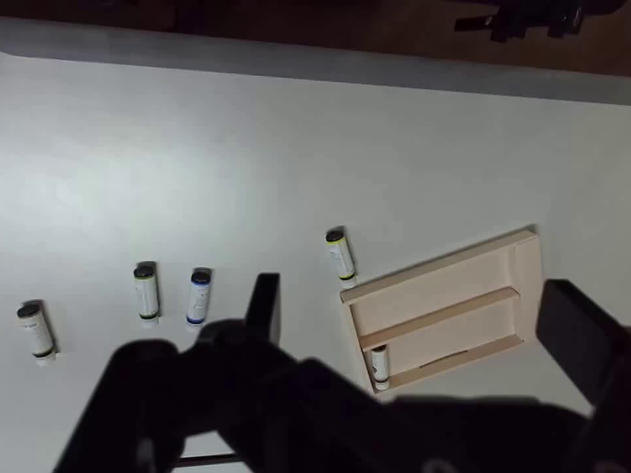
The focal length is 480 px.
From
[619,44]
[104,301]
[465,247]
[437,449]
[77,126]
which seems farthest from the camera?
[619,44]

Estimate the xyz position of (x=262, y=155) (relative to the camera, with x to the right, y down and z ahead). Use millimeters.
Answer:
(-62, -96, 569)

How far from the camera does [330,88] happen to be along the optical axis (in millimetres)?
555

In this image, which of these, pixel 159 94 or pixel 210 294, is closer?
pixel 159 94

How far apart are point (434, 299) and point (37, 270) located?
521mm

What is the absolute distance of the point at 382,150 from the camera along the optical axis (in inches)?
23.50

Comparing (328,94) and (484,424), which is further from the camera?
(328,94)

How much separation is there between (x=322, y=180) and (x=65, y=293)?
342mm

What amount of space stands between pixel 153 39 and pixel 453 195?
1.336 feet

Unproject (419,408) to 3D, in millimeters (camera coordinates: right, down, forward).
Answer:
(21, 34, 95)

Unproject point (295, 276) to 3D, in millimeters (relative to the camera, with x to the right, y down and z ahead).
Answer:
(-27, 53, 643)

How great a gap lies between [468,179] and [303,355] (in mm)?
337

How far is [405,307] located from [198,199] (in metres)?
0.33

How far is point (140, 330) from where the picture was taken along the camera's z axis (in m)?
0.63

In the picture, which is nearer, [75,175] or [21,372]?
[75,175]

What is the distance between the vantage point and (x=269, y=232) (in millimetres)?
612

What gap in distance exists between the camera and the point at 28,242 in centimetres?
55.6

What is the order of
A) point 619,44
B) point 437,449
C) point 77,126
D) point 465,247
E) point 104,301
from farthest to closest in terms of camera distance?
point 619,44
point 465,247
point 104,301
point 77,126
point 437,449

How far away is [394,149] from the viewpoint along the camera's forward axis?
599 mm

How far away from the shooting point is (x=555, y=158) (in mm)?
652

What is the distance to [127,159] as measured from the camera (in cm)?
54.2

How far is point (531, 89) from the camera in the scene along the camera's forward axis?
609mm
